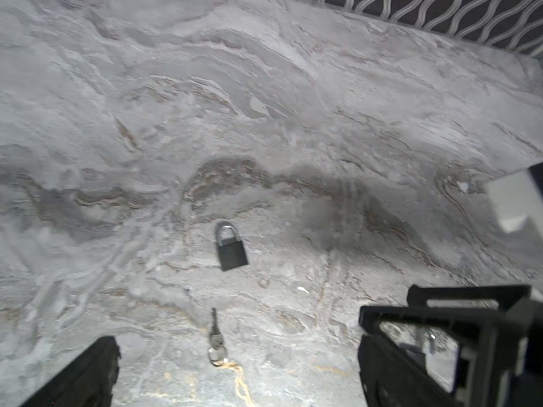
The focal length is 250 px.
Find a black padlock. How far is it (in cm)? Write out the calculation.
Location: (229, 247)
Edges: (223, 221), (235, 267)
Apparent size = √((235 - 223)² + (267 - 221)²) = 48 px
Actual size ≈ 5.5 cm
Distance = focal length · actual size / apparent size = 250 · 5.5 / 48 = 28.6 cm
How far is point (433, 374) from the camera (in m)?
0.318
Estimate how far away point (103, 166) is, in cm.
30.1
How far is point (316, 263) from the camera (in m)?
0.326
